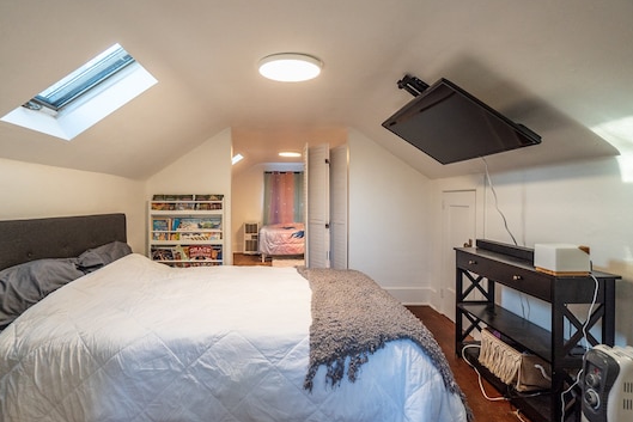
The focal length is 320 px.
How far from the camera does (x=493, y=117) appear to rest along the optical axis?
1786 millimetres

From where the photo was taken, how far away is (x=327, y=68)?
7.10 ft

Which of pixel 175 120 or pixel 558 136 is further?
pixel 175 120

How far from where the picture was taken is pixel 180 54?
6.10ft

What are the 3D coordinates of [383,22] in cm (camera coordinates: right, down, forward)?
(33, -95, 163)

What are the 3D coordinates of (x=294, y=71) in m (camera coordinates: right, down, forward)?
(-0.14, -0.86, 1.97)

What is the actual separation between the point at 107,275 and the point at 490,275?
256 cm

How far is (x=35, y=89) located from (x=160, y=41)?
652 millimetres

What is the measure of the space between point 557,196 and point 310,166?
2.81m

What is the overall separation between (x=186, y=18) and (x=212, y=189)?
236cm

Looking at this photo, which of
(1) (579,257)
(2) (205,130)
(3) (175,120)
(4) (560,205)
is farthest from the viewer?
(2) (205,130)

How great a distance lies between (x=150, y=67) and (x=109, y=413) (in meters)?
1.85

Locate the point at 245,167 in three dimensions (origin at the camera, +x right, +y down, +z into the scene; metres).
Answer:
(-1.62, -0.98, 7.21)

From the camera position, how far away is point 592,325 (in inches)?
71.4

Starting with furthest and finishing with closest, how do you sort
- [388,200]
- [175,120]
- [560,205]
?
[388,200] → [175,120] → [560,205]

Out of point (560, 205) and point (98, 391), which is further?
point (560, 205)

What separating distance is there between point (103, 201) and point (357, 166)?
269 centimetres

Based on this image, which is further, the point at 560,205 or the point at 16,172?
the point at 560,205

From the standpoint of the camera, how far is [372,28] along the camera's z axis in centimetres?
169

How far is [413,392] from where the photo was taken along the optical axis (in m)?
1.38

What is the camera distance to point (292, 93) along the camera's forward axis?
2.66m

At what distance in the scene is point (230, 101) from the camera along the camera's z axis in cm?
275

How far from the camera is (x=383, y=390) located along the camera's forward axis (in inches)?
55.0
